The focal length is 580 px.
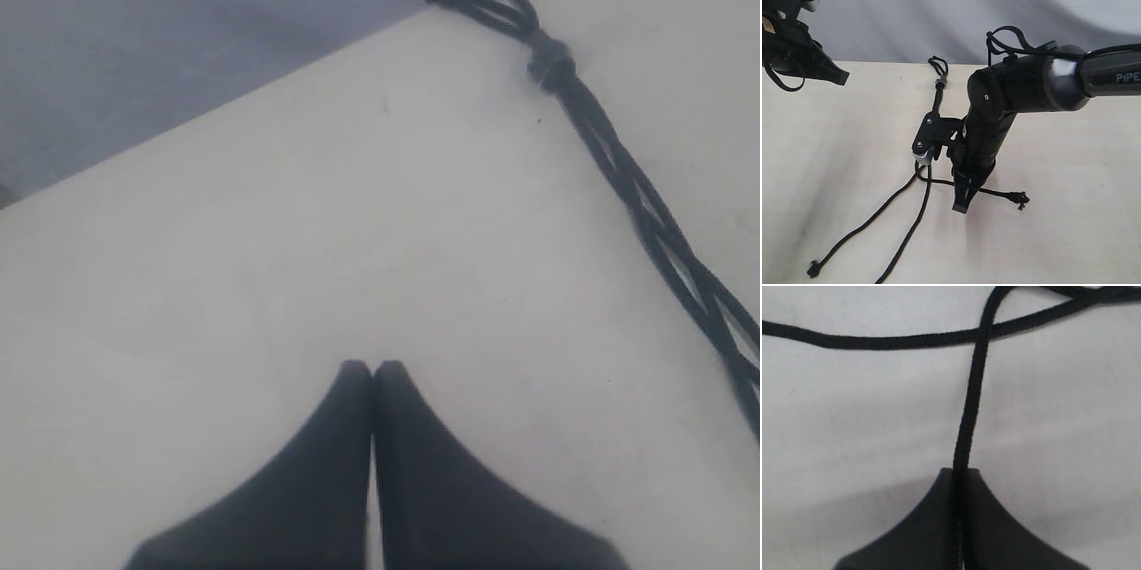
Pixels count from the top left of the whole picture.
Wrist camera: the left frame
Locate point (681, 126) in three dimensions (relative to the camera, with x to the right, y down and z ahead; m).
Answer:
(0.200, -0.088, 0.390)

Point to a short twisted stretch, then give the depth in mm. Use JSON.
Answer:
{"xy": [671, 243], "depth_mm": 345}

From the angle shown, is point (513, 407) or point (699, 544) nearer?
point (699, 544)

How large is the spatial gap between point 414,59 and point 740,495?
0.366 meters

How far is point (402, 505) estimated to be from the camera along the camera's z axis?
0.222ft

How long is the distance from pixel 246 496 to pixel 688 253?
1.097 ft

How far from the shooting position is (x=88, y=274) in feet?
1.443

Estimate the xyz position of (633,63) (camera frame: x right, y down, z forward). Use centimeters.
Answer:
(18.4, -14.1, 42.6)

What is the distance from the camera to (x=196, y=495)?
337 millimetres

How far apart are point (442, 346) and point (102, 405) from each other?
22.2 cm

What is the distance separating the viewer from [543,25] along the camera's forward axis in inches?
18.29

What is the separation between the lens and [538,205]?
1.259ft

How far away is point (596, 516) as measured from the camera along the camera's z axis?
28.9cm

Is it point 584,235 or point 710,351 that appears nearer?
point 710,351

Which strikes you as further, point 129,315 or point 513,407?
point 129,315

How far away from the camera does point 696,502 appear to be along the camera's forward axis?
28.3 centimetres

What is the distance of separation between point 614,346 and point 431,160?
179mm

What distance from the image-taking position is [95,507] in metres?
0.347
